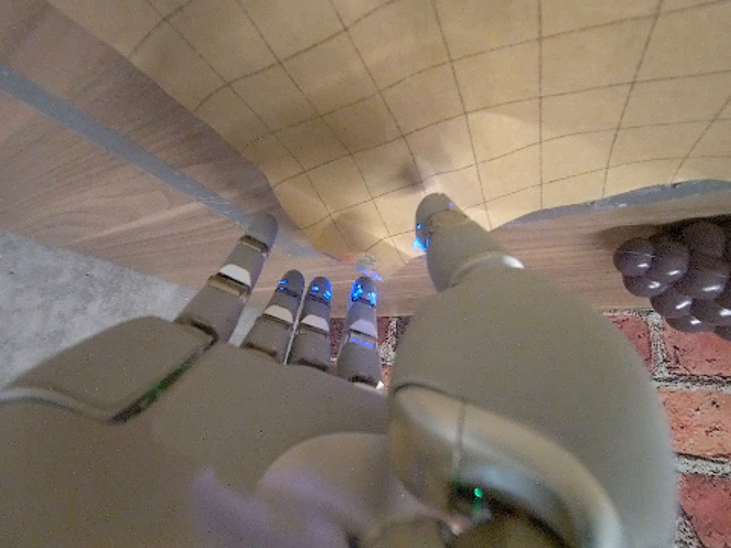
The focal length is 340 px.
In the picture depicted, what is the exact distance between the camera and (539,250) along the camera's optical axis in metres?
0.25

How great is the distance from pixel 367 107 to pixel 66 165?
0.571 feet

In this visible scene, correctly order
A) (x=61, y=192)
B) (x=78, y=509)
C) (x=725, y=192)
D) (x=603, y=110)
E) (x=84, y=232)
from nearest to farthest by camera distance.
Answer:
1. (x=78, y=509)
2. (x=603, y=110)
3. (x=725, y=192)
4. (x=61, y=192)
5. (x=84, y=232)

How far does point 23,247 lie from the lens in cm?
28.3

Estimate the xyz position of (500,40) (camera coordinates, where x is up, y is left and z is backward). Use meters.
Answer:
(0.060, -0.037, -0.099)

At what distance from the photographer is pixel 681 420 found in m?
0.34

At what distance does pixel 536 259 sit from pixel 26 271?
434 millimetres

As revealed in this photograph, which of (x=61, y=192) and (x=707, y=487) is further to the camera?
(x=707, y=487)

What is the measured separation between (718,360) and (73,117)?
52.3 cm

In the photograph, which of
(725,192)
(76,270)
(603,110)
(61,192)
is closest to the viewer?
(603,110)

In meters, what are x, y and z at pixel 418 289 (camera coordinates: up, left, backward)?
(-0.016, -0.055, -0.365)

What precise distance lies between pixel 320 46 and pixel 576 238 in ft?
0.66

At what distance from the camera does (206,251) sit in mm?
292

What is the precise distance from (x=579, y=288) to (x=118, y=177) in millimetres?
369

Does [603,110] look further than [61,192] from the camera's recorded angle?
No

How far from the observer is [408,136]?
128 mm

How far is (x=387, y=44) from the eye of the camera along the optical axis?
9.9cm

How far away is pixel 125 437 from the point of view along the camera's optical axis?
5.0 centimetres

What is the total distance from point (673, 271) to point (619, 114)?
0.12 meters

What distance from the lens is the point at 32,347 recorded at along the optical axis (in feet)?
0.94

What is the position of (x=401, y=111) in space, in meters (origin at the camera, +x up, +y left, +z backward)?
(0.051, -0.012, -0.119)

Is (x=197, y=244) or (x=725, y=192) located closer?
(x=725, y=192)

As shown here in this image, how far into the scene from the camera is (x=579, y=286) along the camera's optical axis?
321 mm
